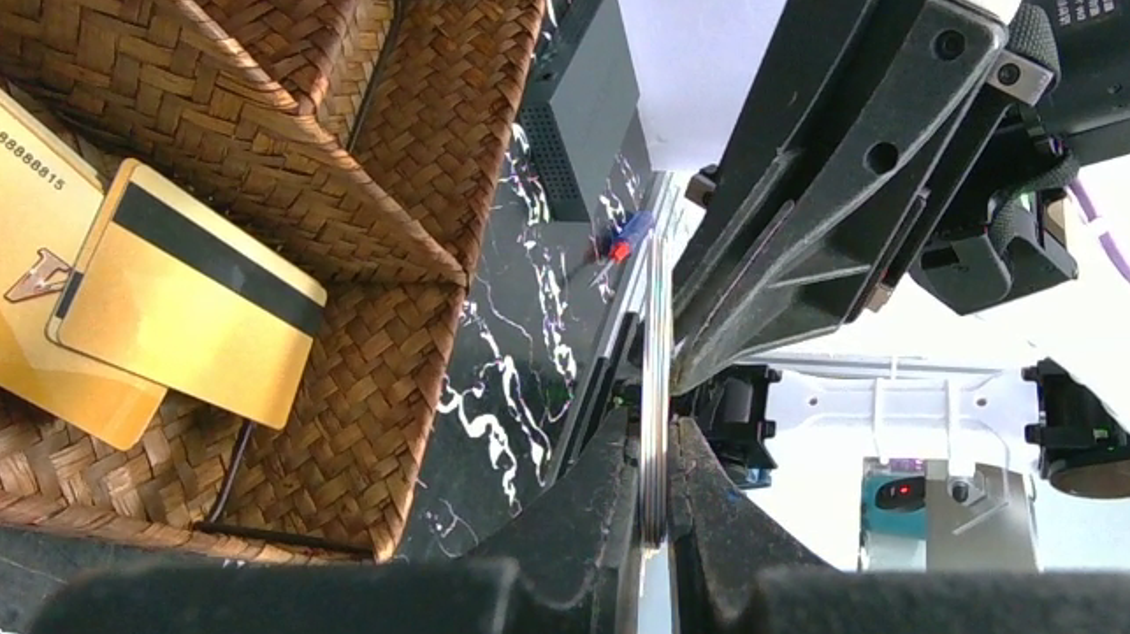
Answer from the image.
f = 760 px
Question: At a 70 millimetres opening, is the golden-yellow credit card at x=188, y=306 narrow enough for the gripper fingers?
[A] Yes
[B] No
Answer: [A] Yes

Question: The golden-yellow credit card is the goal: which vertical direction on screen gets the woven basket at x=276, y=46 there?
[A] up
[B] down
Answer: [B] down

